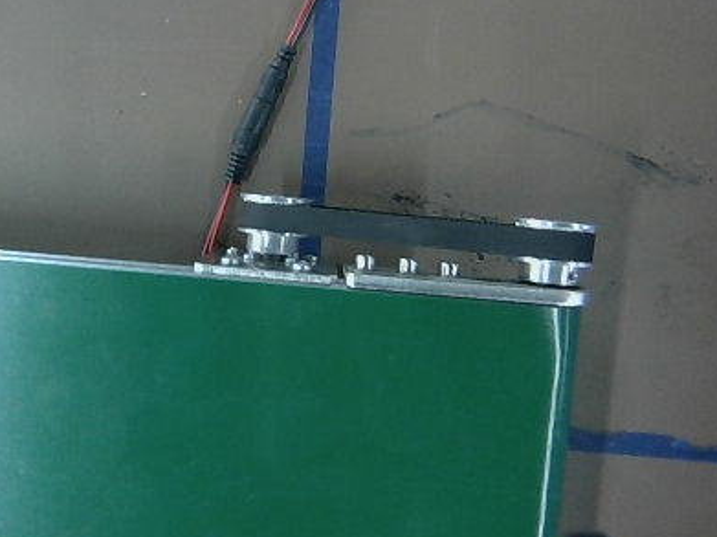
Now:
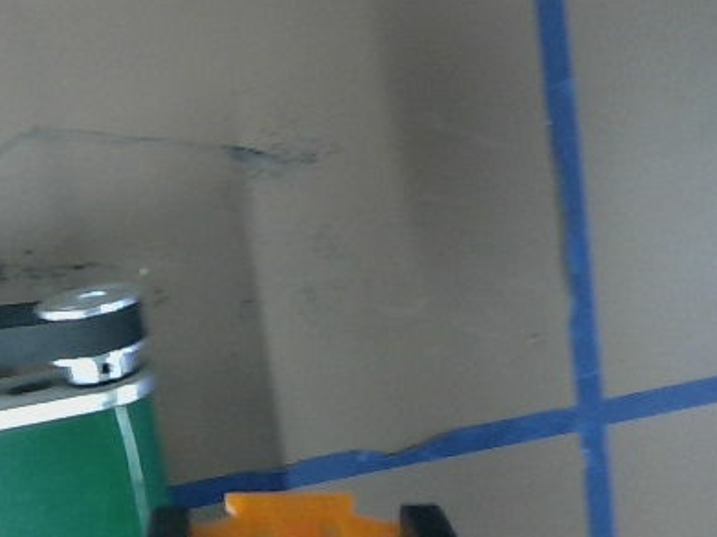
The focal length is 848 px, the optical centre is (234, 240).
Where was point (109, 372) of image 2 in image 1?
[560, 278]
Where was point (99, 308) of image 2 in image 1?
[570, 226]
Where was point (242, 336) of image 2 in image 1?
[600, 311]
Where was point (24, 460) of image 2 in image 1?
[480, 329]
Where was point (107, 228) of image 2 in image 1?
[516, 193]
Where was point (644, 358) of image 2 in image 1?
out of view
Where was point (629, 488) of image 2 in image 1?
out of view
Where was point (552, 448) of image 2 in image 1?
out of view
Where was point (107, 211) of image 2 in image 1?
[520, 180]
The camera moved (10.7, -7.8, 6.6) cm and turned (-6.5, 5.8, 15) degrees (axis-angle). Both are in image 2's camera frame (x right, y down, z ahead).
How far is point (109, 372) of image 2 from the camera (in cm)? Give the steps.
In image 1: (560, 278)
Lens distortion: small
Corrected for the turn = (560, 278) rotated by (6.5, -5.8, -15) degrees = (454, 110)
Parallax in x = 454 - 109 = 345 px
Pixels from centre = 454 - 234 = 220 px
Depth = (focal length · move right - pixels from centre · move ahead) / parallax = (848 · 10.7 - 220 · 6.6) / 345 = (9073.6 - 1452) / 345 = 7621.6 / 345 = 22.1 cm
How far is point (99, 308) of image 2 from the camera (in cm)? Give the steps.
In image 1: (570, 226)
Lens distortion: small
Corrected for the turn = (570, 226) rotated by (6.5, -5.8, -15) degrees = (452, 58)
Parallax in x = 452 - 99 = 353 px
Pixels from centre = 452 - 234 = 218 px
Depth = (focal length · move right - pixels from centre · move ahead) / parallax = (848 · 10.7 - 218 · 6.6) / 353 = (9073.6 - 1438.8) / 353 = 7634.8 / 353 = 21.6 cm
